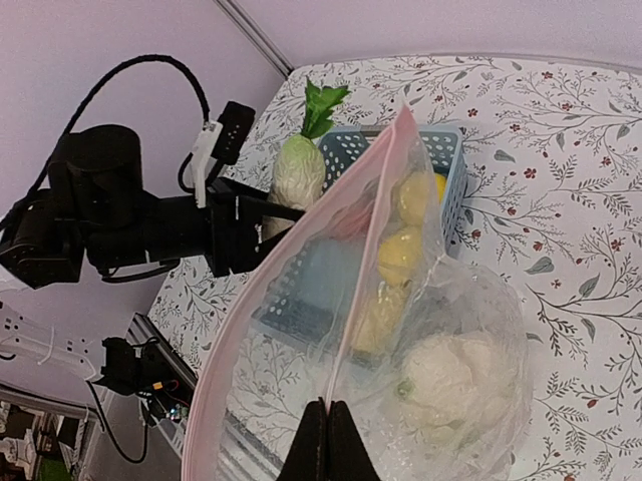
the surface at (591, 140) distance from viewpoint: 13 inches
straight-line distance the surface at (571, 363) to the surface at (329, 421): 13 inches
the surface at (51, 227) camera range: 9 inches
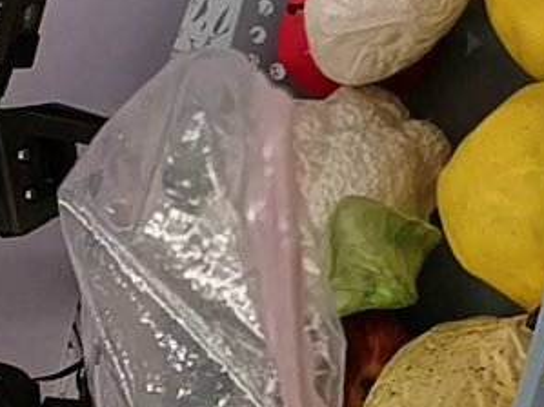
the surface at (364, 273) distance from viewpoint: 8 inches
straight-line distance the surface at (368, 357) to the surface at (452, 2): 5 inches
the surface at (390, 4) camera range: 7 inches
